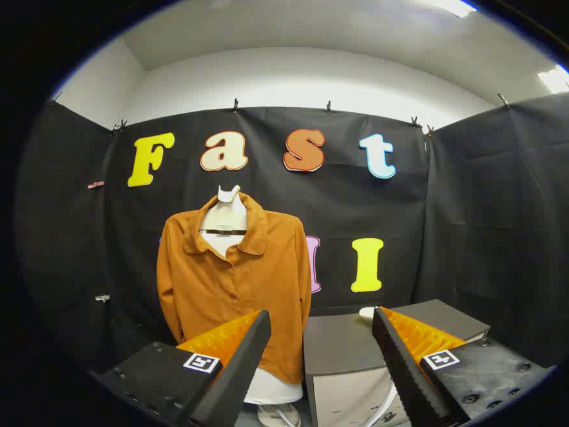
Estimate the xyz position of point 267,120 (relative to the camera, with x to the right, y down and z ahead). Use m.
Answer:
(-0.107, -0.539, 0.975)

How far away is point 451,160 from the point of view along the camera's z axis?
0.856m

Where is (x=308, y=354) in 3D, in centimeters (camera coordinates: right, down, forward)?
(4.1, 39.4, 40.6)

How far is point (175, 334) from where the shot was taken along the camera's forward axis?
0.485m

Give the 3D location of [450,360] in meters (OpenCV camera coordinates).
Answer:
(0.064, 0.070, 0.044)

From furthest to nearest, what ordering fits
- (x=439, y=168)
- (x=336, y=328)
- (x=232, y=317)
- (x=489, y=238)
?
(x=439, y=168), (x=489, y=238), (x=336, y=328), (x=232, y=317)

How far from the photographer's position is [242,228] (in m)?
0.545

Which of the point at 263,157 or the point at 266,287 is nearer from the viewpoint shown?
the point at 266,287

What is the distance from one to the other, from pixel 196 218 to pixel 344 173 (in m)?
0.716

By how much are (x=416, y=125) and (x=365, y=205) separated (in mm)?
715

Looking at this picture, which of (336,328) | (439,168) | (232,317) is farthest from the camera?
(439,168)

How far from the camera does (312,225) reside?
0.953m

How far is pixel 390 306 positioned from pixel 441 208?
681 millimetres

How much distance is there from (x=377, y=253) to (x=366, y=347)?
631mm

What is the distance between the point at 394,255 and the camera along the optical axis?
0.952m

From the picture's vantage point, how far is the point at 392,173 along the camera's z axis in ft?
3.130

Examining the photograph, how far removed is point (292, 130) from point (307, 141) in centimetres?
10.1

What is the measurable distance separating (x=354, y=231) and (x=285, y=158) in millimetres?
512

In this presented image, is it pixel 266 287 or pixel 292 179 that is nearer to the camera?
pixel 266 287

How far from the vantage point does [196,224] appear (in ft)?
1.690

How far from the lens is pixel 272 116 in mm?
981

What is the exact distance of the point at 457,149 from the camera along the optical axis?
2.652ft

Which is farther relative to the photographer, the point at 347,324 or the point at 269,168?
the point at 269,168
